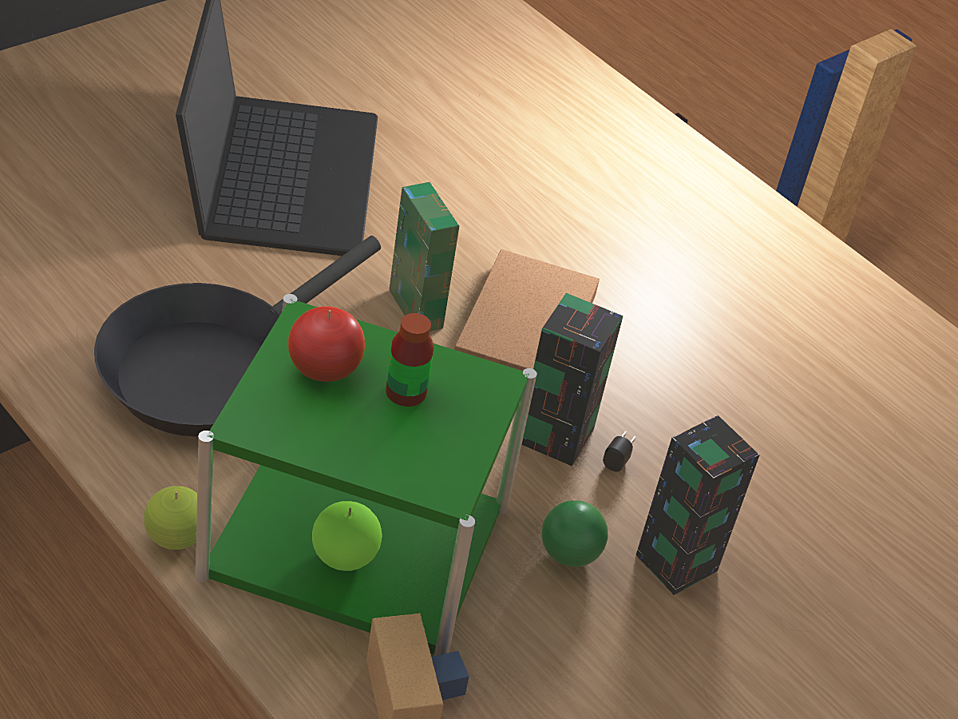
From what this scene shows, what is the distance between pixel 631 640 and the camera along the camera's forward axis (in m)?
1.827

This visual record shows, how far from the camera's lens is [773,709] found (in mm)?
1786

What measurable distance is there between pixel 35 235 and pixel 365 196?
1.433 feet

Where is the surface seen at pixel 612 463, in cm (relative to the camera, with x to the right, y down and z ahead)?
(15.8, 12.3, 199.2)

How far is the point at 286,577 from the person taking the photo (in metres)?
1.807

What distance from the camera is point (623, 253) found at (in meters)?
2.296

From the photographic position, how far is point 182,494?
1810mm

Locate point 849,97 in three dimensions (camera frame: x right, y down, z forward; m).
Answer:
(0.671, -0.473, 3.061)

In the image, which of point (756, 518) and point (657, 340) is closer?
point (756, 518)

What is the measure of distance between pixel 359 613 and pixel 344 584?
42mm

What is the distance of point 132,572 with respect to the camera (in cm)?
283.2

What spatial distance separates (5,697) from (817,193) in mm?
1718

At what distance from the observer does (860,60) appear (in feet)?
9.874

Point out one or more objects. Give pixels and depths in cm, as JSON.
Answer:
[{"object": "bottle", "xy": [410, 361], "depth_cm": 168.2}, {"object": "plug", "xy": [618, 453], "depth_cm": 197.8}]

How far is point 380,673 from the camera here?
1690 mm

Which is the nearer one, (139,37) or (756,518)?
(756,518)

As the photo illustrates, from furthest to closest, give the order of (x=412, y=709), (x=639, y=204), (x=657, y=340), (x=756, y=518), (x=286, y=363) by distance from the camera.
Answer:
1. (x=639, y=204)
2. (x=657, y=340)
3. (x=756, y=518)
4. (x=286, y=363)
5. (x=412, y=709)

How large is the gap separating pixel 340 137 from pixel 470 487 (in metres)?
0.863
